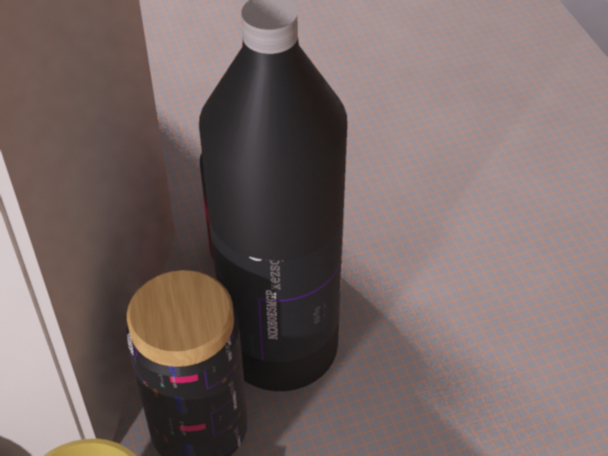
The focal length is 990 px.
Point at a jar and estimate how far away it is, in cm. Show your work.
Location: (188, 364)
Endpoints: (133, 369), (241, 359)
Size in pixels = sqrt((241 - 133)^2 + (369 - 359)^2) = 108 px
Actual size: about 6.7 cm
Distance = focal length * actual size / size in pixels = 990 * 6.7 / 108 = 61.4 cm
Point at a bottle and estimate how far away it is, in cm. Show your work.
Location: (277, 199)
Endpoints: (207, 195), (343, 195)
Size in pixels = 343 - 207 = 136 px
Actual size: about 8.4 cm
Distance = focal length * actual size / size in pixels = 990 * 8.4 / 136 = 61.1 cm
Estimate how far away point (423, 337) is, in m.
0.765
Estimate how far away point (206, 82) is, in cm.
95.7
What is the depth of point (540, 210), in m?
0.849
